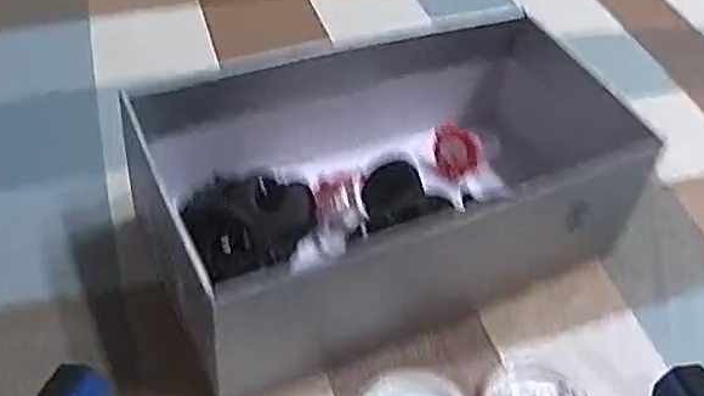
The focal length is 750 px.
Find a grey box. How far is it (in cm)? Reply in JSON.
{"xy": [356, 312], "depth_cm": 23.6}
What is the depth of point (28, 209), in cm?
28.6
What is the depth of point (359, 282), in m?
0.22
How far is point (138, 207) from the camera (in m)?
0.27
